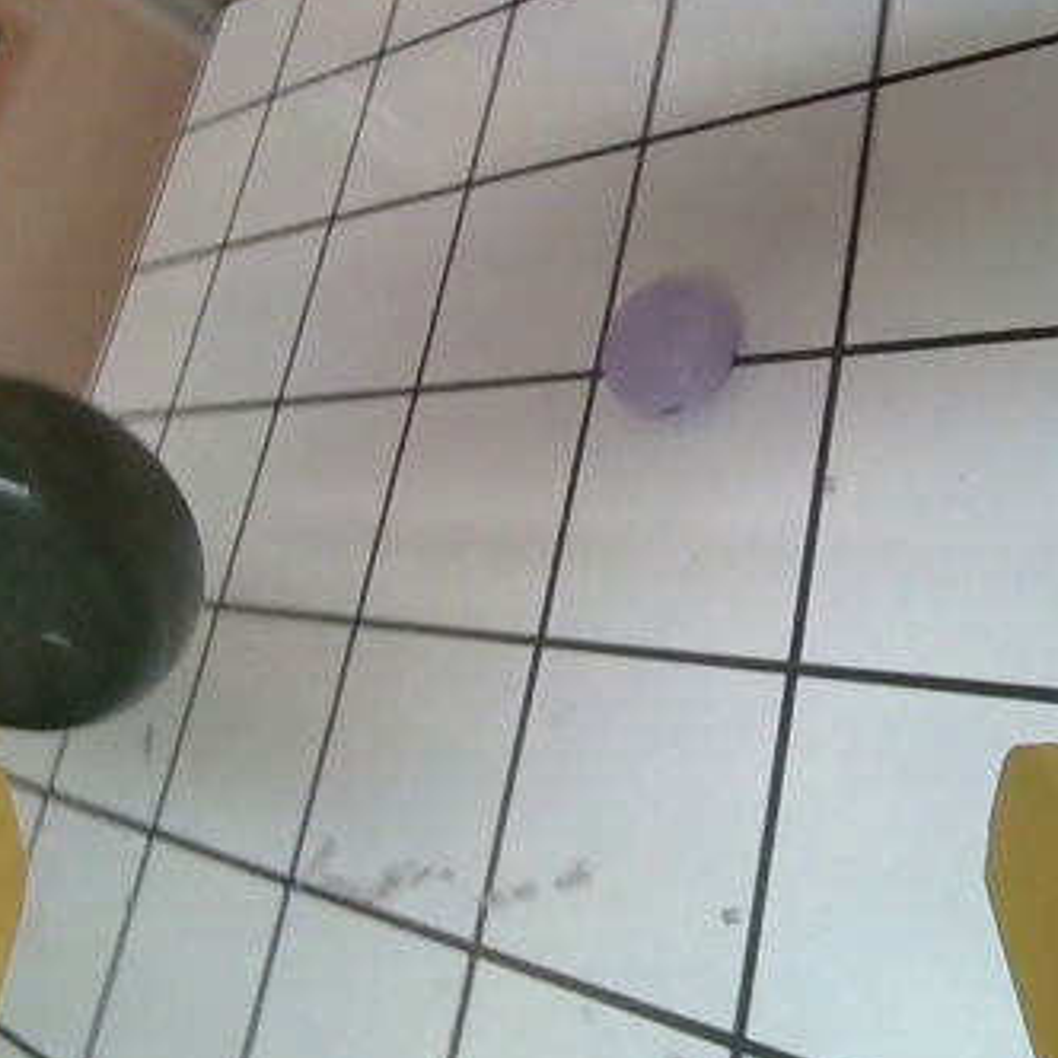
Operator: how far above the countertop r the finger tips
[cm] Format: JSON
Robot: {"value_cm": 25.3}
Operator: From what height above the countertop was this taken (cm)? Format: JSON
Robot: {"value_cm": 32.6}
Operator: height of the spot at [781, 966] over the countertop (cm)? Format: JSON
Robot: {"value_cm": 0.0}
